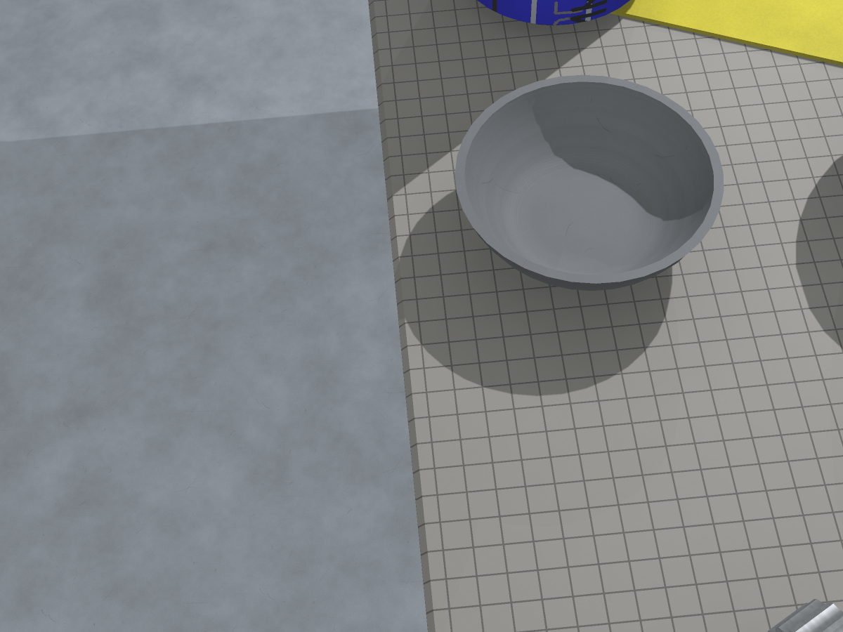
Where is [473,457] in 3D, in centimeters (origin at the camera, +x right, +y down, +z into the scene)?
(1.5, 4.1, 36.5)

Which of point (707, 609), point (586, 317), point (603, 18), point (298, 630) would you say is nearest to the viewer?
point (707, 609)

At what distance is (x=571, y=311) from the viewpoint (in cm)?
39.2

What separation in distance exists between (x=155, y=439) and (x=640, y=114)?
0.970 metres

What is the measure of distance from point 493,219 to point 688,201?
0.202 ft

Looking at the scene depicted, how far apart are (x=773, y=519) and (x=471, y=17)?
217mm

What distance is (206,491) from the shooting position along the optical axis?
1.260 meters

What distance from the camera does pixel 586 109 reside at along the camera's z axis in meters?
0.413

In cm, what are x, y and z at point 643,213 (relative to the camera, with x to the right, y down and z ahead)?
(7.2, -3.3, 40.6)

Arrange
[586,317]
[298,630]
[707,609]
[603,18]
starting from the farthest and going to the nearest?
1. [298,630]
2. [603,18]
3. [586,317]
4. [707,609]

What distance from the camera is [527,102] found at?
40.8 cm

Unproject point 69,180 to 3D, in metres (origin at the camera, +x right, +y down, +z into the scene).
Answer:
(-0.418, -0.161, 1.486)

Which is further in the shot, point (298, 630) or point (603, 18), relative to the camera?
point (298, 630)

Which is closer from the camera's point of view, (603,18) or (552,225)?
(552,225)

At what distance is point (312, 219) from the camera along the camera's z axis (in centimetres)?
144.2

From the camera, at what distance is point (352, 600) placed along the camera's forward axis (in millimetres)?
1193

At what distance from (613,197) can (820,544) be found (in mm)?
129

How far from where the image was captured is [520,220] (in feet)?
1.334

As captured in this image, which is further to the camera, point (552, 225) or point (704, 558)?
point (552, 225)

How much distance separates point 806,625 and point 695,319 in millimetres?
114

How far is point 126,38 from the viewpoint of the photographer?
5.285 feet

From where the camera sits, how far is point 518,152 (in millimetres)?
413

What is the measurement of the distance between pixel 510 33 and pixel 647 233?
0.340 ft
